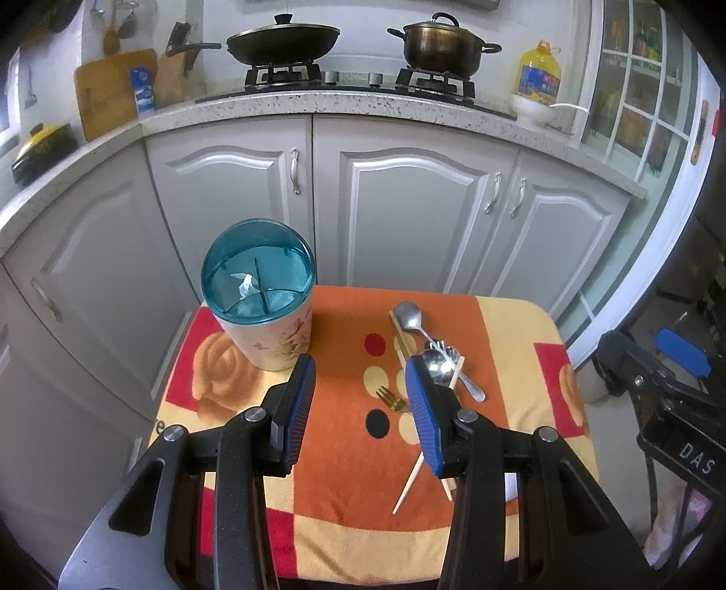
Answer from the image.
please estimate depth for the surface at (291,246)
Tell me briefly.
The surface at (291,246) sits 306 mm from the camera.
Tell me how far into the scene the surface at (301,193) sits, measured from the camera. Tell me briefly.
The distance between the lens and the surface at (301,193) is 599 mm.
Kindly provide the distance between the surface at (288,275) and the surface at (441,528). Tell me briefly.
The Euclidean distance from the surface at (288,275) to the surface at (441,528) measures 329 mm.
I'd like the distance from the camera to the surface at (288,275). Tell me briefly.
From where the picture was taken, the surface at (288,275) is about 313 mm away.
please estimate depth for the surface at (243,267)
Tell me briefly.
The camera is separated from the surface at (243,267) by 305 mm.
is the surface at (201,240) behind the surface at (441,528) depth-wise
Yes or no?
Yes.
